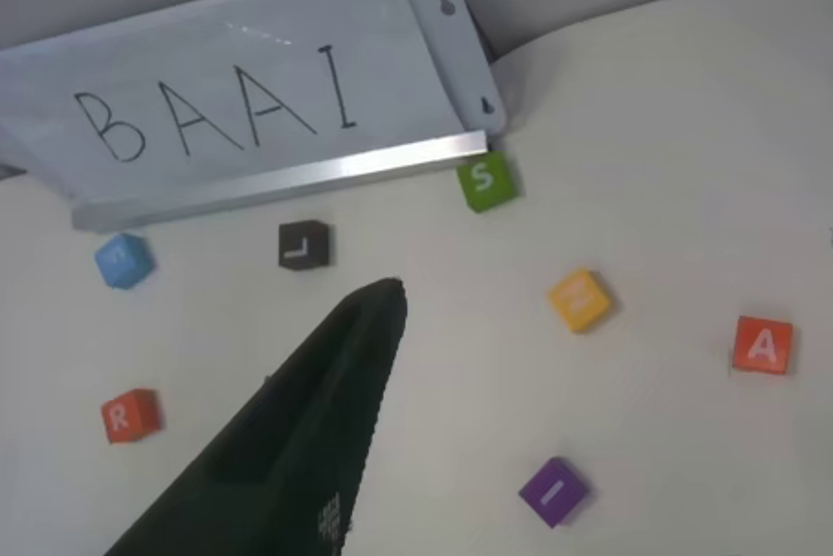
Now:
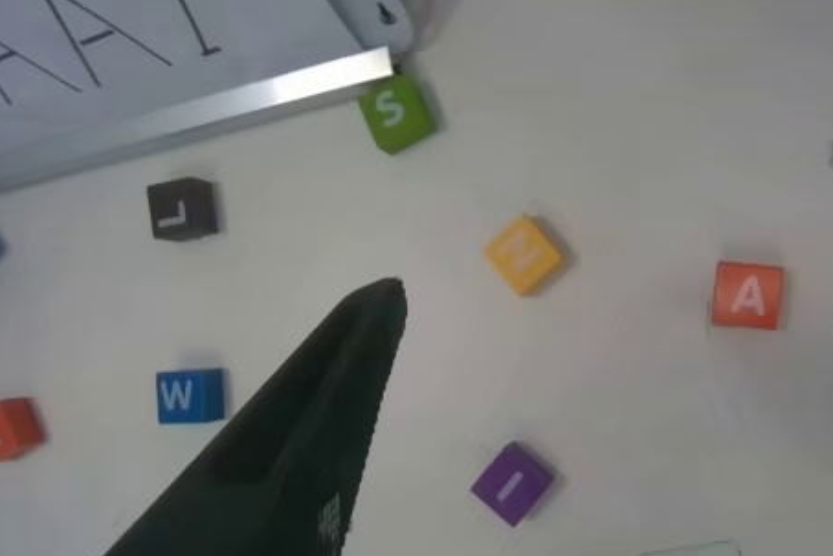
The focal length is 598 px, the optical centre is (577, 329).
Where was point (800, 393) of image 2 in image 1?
[805, 431]
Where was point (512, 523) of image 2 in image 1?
[551, 525]
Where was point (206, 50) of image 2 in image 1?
[345, 124]
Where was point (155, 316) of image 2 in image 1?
[267, 330]
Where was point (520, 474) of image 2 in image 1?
[561, 482]
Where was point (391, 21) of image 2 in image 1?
[490, 110]
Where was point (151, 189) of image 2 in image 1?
[282, 227]
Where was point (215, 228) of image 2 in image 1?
[327, 262]
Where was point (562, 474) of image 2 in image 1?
[596, 487]
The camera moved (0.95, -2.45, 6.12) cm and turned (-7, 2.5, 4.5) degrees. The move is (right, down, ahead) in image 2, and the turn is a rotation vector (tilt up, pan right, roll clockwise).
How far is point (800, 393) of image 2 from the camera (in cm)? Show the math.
In image 1: (805, 431)
Lens distortion: small
Corrected for the turn = (805, 431) rotated by (7, -2.5, -4.5) degrees = (777, 339)
Shift in y = 339 - 393 = -54 px
Pixels from centre = 339 - 329 = 10 px
Depth = (focal length * move down - pixels from centre * move ahead) / shift = (598 * (-2.45) - 10 * 6.12) / (-54) = (-1465.1 - 61.2) / (-54) = -1526.3 / (-54) = 28.3 cm
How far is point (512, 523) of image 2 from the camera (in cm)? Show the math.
In image 1: (551, 525)
Lens distortion: small
Corrected for the turn = (551, 525) rotated by (7, -2.5, -4.5) degrees = (538, 450)
Shift in y = 450 - 523 = -73 px
Pixels from centre = 450 - 329 = 121 px
Depth = (focal length * move down - pixels from centre * move ahead) / shift = (598 * (-2.45) - 121 * 6.12) / (-73) = (-1465.1 - 740.52) / (-73) = -2205.62 / (-73) = 30.2 cm
